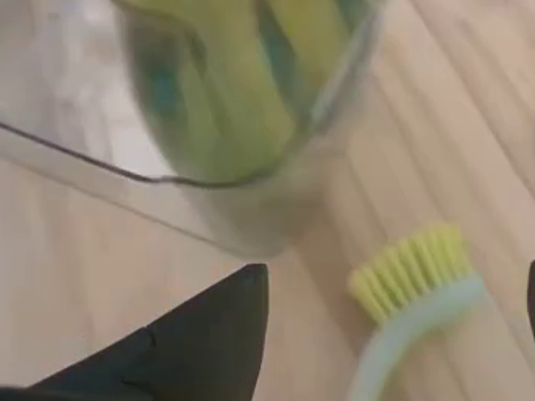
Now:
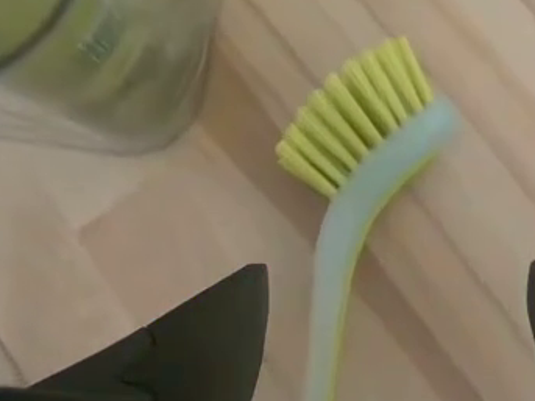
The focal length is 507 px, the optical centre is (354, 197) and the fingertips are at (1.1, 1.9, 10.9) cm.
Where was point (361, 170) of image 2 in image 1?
[408, 308]
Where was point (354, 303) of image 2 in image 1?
out of view
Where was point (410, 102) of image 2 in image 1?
[454, 270]
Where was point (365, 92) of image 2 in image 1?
[424, 255]
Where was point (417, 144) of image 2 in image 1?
[453, 300]
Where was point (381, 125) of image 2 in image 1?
[430, 281]
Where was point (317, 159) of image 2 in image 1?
[379, 292]
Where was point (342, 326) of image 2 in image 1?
out of view
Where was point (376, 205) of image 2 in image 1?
[413, 335]
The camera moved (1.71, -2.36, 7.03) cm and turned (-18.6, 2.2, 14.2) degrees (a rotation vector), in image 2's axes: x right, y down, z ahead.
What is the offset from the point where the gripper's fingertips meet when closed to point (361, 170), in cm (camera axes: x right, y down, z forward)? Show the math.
Match in image 1: (408, 308)
Lens distortion: small
Without the rotation = (408, 308) rotated by (18.6, -2.2, -14.2) degrees = (393, 129)
Parallax in y = 129 - 170 = -41 px
Pixels from centre = 129 - 197 = -68 px
Depth = (focal length × move down - pixels from centre × move ahead) / parallax = (507 × (-2.36) - (-68) × 7.03) / (-41) = (-1196.52 - (-478.04)) / (-41) = -718.48 / (-41) = 17.5 cm
Right of the camera = (x - centre x) × depth / focal length = (361 - 354) × 17.5 / 507 = 0.2 cm
Down from the camera = (y - centre y) × depth / focal length = (170 - 197) × 17.5 / 507 = -0.9 cm
From the fingertips = (right, down, depth) - fingertips = (0.2, -0.9, 17.5) - (1.1, 1.9, 10.9) = (-0.9, -2.8, 6.6) cm
Would closing now pinch that exact spot? no
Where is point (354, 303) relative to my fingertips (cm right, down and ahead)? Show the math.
Match in image 1: out of view, so can't triangulate
Depth by eye ≈ 19.8 cm
Right of the camera = (x - centre x) × depth / focal length = (354 - 354) × 19.8 / 507 = 0.0 cm
Down from the camera = (y - centre y) × depth / focal length = (303 - 197) × 19.8 / 507 = 4.1 cm
From the fingertips = (right, down, depth) - fingertips = (0.0, 4.1, 19.8) - (1.1, 1.9, 10.9) = (-1.1, 2.2, 8.9) cm
Would closing now pinch that exact spot? no
